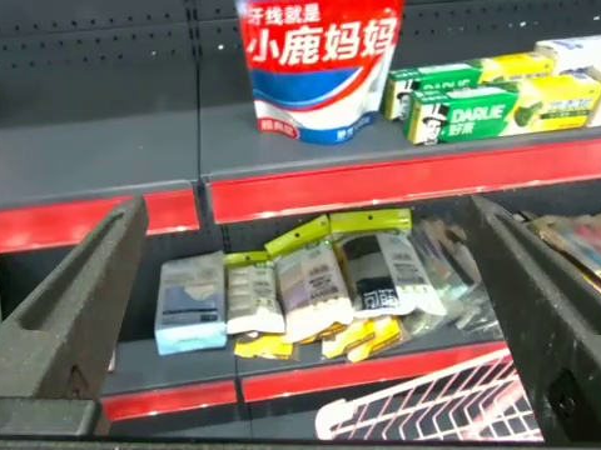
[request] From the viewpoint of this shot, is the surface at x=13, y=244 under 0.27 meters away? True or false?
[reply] False.
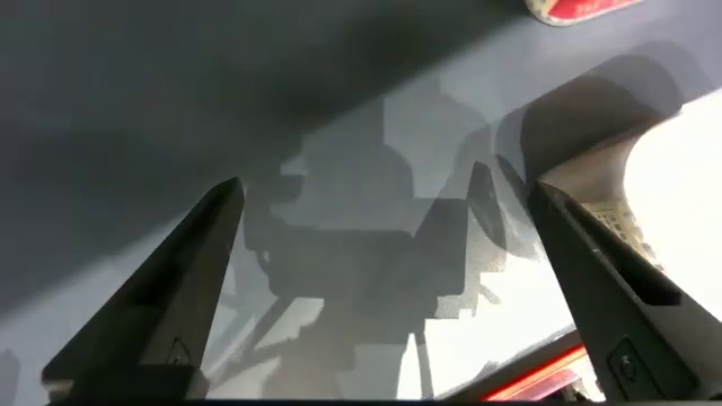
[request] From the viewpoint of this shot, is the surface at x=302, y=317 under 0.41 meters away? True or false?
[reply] True.
